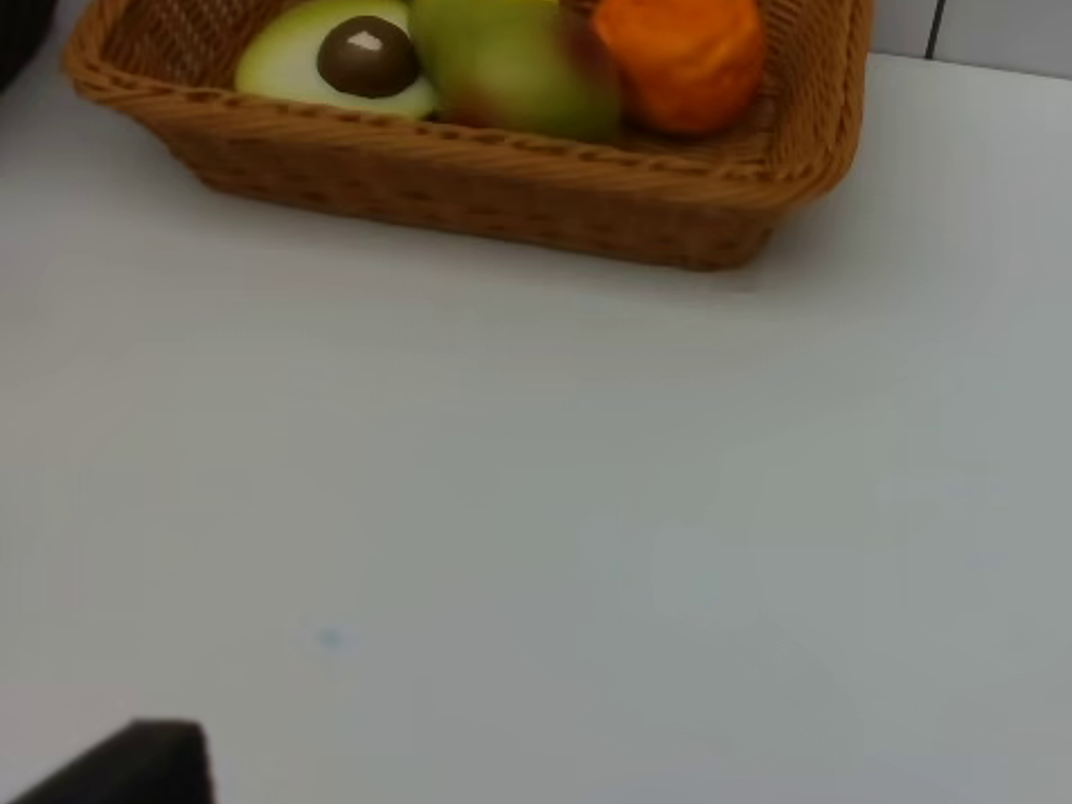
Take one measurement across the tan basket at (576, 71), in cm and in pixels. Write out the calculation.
Physical size ≈ 29.7 cm
Opposite edges: (88, 6), (860, 110)
Apparent size = sqrt((860 - 88)^2 + (110 - 6)^2) = 779 px
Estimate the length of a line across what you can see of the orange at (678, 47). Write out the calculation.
Physical size ≈ 6.2 cm
Opposite edges: (621, 70), (759, 15)
Apparent size = sqrt((759 - 621)^2 + (70 - 15)^2) = 149 px
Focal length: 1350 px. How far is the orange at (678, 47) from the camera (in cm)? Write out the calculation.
Depth = focal length * physical size / apparent size = 1350 * 6.2 / 149 = 56.2 cm
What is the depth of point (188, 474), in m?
0.463
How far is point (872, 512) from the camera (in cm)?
47.6
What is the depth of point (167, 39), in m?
0.549
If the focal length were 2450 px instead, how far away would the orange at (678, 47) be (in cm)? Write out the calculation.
Depth = focal length * physical size / apparent size = 2450 * 6.2 / 149 = 101.9 cm
